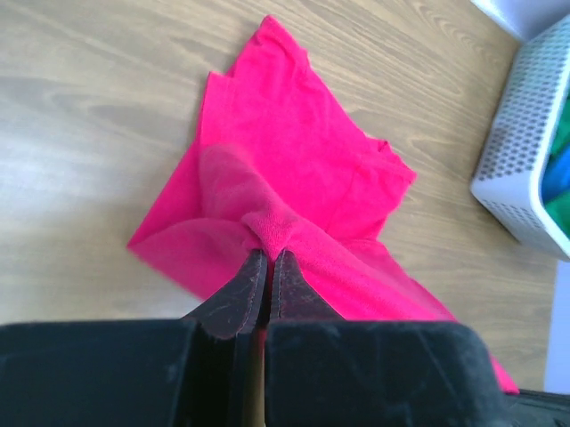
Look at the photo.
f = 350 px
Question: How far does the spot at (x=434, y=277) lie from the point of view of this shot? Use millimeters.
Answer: 467 millimeters.

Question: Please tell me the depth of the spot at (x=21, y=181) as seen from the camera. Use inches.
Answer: 9 inches.

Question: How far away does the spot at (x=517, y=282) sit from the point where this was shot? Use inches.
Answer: 23 inches.

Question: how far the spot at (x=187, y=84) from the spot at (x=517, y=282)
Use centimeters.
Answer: 59 centimeters.

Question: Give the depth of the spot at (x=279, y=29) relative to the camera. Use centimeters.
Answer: 32 centimeters.

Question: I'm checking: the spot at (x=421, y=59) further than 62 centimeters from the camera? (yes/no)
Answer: No.

